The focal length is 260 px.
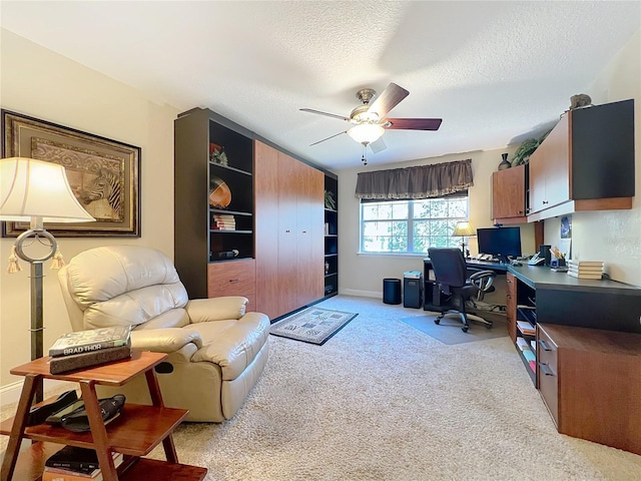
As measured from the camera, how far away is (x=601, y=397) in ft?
4.67

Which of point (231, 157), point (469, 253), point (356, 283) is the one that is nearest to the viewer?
point (231, 157)

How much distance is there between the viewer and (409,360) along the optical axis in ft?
7.89

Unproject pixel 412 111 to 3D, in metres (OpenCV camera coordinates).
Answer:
(0.95, -1.34, 2.75)

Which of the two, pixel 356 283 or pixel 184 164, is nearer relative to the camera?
pixel 184 164

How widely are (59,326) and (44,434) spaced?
1290 millimetres

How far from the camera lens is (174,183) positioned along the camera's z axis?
2732mm

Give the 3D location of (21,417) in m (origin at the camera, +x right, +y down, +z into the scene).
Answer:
(-1.17, 0.69, 1.03)

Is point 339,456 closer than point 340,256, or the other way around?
point 339,456

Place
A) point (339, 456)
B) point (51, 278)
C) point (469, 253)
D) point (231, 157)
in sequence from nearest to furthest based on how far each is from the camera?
1. point (339, 456)
2. point (51, 278)
3. point (231, 157)
4. point (469, 253)

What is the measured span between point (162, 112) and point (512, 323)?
4.15m

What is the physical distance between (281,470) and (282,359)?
117 centimetres

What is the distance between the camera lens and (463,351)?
102 inches

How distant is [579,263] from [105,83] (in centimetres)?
402

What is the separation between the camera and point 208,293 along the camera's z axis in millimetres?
2562

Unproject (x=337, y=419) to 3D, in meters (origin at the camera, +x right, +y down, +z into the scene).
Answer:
(0.10, 1.10, 1.62)

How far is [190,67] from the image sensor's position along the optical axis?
202cm

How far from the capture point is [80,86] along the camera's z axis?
2.03 m

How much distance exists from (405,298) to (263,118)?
3229 mm

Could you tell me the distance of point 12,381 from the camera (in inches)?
70.1

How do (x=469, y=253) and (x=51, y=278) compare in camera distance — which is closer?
(x=51, y=278)

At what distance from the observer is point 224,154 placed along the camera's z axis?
3002 mm

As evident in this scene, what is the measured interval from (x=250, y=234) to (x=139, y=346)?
1.92m
